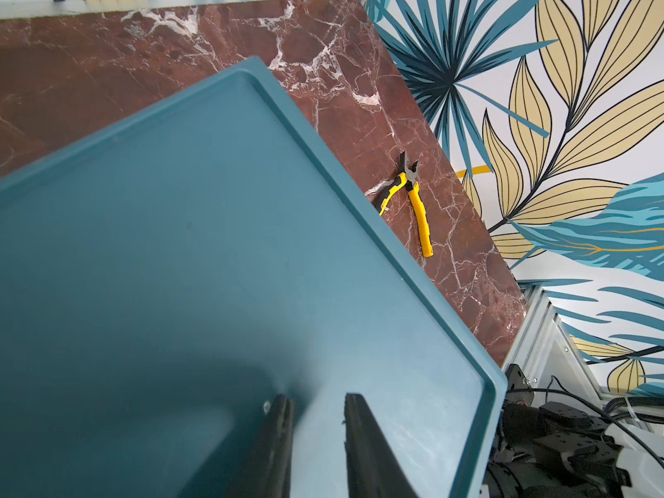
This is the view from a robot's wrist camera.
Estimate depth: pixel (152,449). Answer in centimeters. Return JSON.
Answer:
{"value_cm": 9.1}
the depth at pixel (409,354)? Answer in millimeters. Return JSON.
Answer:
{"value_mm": 136}
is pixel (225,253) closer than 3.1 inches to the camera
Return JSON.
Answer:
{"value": false}
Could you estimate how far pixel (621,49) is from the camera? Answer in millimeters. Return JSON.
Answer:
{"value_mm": 421}
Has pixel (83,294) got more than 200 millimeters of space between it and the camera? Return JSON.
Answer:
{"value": false}
